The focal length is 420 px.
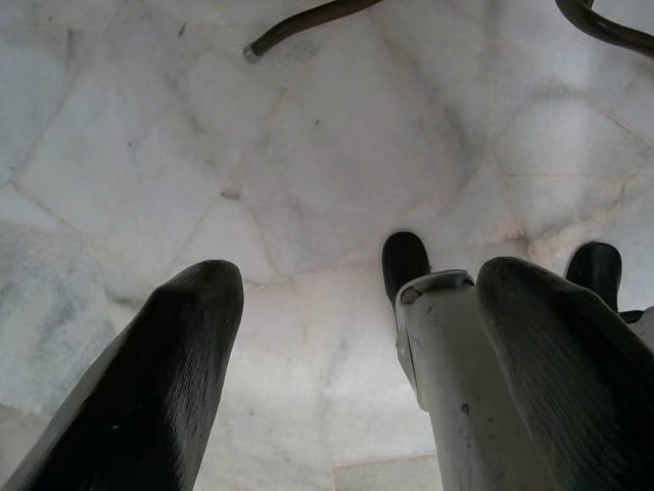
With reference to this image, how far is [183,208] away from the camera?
0.688 m

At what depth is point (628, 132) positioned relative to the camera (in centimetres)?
62.0

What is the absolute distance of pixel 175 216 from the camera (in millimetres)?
691

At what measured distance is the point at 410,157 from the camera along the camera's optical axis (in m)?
0.650

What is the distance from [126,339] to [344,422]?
0.674m

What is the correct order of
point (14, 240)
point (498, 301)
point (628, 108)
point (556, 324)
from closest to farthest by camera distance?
point (556, 324) < point (498, 301) < point (628, 108) < point (14, 240)

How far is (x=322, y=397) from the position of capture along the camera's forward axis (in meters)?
0.679

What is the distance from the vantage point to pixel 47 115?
27.95 inches

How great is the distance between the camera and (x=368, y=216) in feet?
2.163

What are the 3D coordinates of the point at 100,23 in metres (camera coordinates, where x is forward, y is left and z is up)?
(0.692, 0.387, 0.373)

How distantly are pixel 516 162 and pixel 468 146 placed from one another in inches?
3.00

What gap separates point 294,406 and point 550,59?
0.675 meters

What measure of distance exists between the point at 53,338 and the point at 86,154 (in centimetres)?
32.5

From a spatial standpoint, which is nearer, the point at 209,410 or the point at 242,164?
the point at 209,410

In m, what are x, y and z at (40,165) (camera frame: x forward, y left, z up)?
(0.715, 0.504, 0.139)

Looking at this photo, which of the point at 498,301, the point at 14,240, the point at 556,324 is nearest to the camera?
the point at 556,324

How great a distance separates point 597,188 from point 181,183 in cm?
65.3

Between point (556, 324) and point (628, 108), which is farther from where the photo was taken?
point (628, 108)

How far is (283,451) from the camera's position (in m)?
0.690

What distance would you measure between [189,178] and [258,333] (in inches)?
11.01

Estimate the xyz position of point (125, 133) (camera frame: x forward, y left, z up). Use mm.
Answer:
(695, 347, 188)

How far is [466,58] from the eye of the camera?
638mm
